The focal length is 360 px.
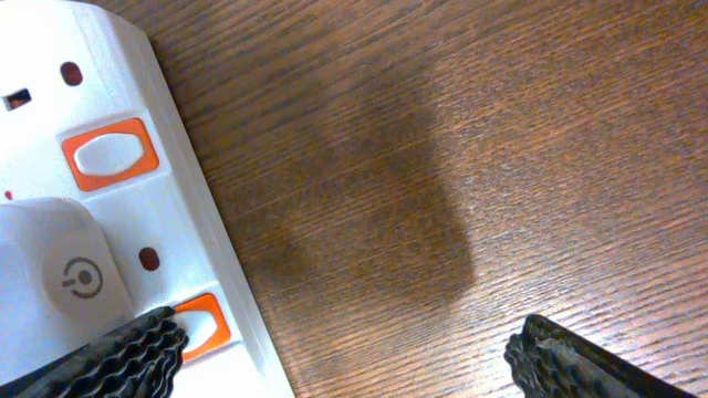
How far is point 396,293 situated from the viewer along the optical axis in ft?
0.395

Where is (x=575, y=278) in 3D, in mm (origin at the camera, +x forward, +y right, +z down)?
(115, 73, 26)

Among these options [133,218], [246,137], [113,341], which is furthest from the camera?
[246,137]

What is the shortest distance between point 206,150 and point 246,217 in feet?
0.086

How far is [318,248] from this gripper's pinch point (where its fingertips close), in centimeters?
3.4

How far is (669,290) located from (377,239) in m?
0.094

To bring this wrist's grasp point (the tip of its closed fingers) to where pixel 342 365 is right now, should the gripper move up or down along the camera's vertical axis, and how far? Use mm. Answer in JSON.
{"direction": "down", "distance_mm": 23}

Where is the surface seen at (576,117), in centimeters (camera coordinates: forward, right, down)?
(11.1, 7.0, -2.5)

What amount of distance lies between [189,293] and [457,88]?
0.102 metres

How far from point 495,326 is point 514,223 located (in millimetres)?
35

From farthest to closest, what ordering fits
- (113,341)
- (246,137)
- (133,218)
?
1. (246,137)
2. (133,218)
3. (113,341)

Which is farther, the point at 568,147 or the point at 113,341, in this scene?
the point at 568,147

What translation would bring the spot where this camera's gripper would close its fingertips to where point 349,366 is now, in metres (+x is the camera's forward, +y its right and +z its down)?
(0.029, 0.000, 0.024)

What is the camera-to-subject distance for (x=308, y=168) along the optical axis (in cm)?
11.9

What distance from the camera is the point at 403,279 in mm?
120

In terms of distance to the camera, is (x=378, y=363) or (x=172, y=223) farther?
(x=378, y=363)

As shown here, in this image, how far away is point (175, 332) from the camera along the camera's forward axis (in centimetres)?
9.4

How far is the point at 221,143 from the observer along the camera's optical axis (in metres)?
0.121

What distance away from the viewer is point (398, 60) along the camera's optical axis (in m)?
0.114

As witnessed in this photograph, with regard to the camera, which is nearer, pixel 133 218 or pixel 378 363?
pixel 133 218

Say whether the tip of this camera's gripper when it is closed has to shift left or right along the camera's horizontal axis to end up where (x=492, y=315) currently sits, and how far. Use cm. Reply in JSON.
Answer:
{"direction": "right", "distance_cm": 4.7}

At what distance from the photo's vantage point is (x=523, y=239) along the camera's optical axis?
11.5 centimetres

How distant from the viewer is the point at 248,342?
0.108 meters

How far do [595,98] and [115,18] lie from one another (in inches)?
5.79

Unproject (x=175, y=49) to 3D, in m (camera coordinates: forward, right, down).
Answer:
(0.120, -0.059, -0.050)

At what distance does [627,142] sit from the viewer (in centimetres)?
11.0

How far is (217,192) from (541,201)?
107 mm
